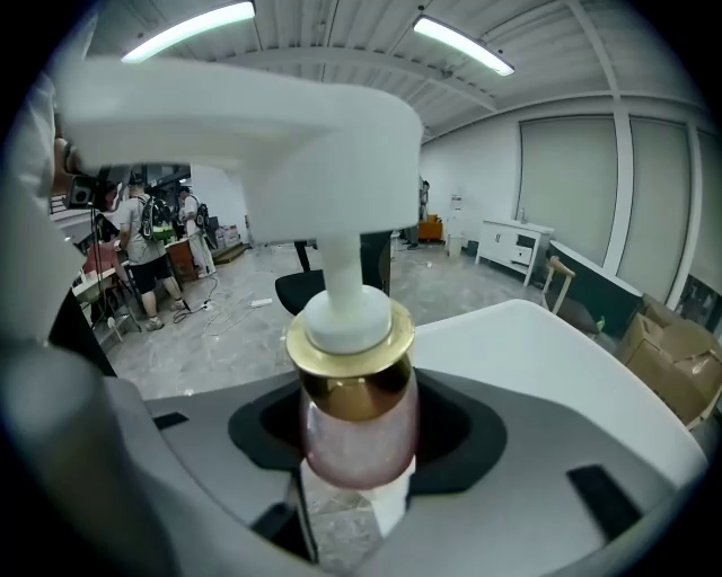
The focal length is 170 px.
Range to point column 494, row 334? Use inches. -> It's roughly 16.9in from the lens.
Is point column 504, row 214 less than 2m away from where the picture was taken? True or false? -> False
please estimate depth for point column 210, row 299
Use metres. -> Roughly 1.830m from the viewpoint.
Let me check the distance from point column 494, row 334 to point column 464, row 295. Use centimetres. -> 160.9cm
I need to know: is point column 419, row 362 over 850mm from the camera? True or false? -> False
